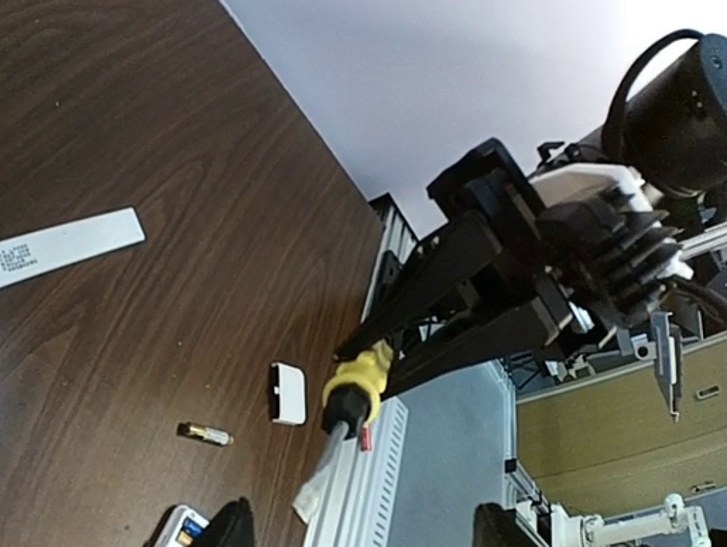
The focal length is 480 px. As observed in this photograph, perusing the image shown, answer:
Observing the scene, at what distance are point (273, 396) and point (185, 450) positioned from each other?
0.115 m

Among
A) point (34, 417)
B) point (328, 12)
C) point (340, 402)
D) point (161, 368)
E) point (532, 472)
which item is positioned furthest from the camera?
point (532, 472)

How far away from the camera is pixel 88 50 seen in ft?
1.161

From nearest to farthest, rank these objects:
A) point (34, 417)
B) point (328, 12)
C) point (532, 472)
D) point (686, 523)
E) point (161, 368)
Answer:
point (34, 417) < point (161, 368) < point (328, 12) < point (686, 523) < point (532, 472)

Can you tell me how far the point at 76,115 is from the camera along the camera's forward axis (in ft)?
1.079

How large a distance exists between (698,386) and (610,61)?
256.4cm

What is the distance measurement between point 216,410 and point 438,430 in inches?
16.08

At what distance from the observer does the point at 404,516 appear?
527mm

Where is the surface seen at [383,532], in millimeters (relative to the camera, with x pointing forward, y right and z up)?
(479, 23, -289)

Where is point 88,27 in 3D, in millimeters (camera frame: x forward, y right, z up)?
(360, -261, 235)

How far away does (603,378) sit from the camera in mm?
2740

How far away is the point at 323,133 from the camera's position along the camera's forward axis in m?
0.738

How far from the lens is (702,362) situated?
2.356 metres

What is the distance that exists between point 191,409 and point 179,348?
0.049 metres

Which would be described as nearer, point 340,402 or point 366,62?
point 340,402

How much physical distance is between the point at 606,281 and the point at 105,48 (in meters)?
0.458

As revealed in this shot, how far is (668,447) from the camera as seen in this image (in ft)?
7.350

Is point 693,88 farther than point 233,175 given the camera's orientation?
No

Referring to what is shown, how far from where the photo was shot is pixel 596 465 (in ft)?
8.028

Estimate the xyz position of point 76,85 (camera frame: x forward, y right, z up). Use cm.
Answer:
(33.5, -24.5, 16.2)

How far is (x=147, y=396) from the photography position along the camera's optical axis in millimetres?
313

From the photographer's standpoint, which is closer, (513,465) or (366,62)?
(366,62)

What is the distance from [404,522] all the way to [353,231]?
1.300 ft
